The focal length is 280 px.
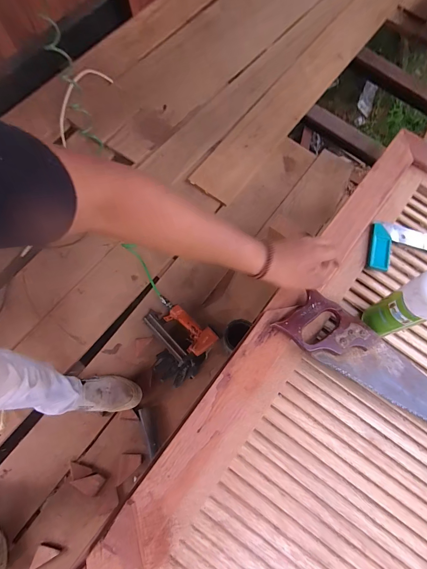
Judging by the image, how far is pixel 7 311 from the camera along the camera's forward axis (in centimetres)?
103.3

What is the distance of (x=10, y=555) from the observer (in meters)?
0.75

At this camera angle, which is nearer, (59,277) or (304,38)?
(59,277)

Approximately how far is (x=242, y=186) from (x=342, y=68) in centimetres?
78.4

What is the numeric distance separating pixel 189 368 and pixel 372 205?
2.341 feet

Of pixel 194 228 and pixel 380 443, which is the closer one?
pixel 194 228

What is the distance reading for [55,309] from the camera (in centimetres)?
104.9

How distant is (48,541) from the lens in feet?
2.51

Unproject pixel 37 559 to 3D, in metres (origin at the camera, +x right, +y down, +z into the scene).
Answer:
(-0.508, 0.801, 0.746)

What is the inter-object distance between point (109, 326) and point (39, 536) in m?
0.66

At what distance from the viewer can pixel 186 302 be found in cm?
108.4

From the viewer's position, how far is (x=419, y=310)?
0.37 meters

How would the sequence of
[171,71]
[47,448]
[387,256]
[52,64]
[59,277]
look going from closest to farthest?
[387,256] < [47,448] < [59,277] < [52,64] < [171,71]

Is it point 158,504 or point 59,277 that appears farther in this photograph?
point 59,277

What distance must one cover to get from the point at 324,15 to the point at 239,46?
0.47 m

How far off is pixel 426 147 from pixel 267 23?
1369 millimetres

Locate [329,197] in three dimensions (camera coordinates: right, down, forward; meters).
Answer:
(0.495, -0.340, 1.225)

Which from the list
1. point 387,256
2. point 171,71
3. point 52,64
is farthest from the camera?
point 171,71

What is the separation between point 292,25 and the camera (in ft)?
5.32

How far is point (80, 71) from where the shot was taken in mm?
1439

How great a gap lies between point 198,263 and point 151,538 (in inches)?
33.67

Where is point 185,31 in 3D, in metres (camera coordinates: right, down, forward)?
(-0.114, -1.159, 1.601)

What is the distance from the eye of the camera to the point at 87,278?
1103 mm
